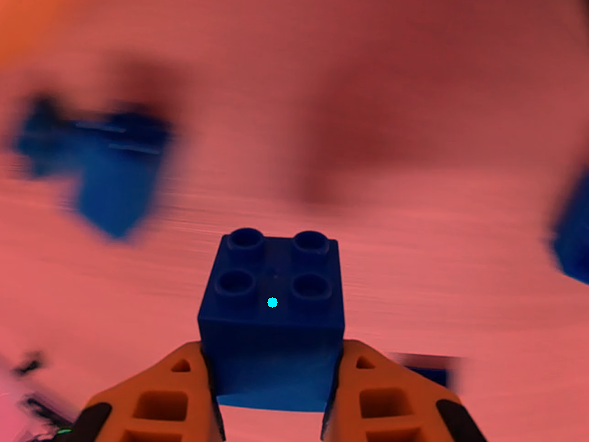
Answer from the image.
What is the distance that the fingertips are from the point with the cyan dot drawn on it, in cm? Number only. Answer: 2.3
